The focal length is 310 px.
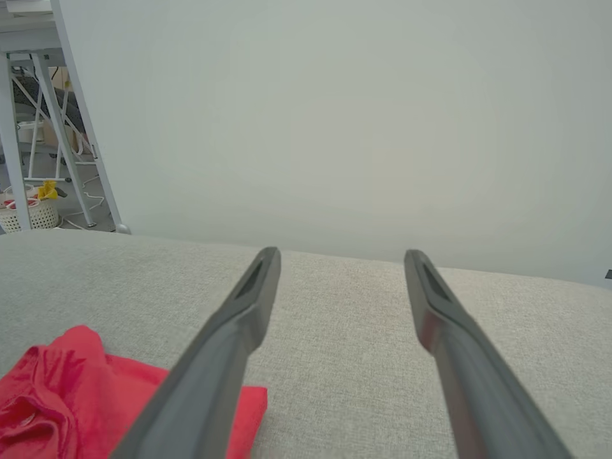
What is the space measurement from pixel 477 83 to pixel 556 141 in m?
0.163

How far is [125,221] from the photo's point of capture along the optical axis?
90.1cm

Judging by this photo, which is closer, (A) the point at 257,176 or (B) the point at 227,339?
(B) the point at 227,339

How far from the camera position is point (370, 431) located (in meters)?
0.227

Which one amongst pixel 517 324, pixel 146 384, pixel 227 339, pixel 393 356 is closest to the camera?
pixel 227 339

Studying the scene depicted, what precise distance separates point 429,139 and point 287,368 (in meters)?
0.450

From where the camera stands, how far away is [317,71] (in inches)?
21.98

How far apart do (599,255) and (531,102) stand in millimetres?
312

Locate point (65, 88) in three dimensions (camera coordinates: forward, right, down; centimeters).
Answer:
(223.6, -166.8, -98.3)

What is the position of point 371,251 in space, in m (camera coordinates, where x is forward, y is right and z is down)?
(0.670, 0.142, 0.048)

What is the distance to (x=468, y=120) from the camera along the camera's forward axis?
0.507 meters

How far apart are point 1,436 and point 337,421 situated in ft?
0.731

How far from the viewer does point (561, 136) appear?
471 mm

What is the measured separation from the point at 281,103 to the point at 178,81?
231 mm

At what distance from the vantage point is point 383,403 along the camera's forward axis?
9.70 inches

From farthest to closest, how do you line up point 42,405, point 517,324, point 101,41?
point 101,41, point 517,324, point 42,405

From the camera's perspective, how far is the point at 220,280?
413 mm

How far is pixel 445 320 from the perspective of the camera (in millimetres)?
77

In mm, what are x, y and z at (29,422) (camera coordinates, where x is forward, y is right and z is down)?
(210, -183, 128)

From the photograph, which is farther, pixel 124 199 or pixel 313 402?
pixel 124 199

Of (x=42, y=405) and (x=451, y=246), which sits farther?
(x=451, y=246)

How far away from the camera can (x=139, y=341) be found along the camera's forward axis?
31.6 cm

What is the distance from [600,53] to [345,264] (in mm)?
488
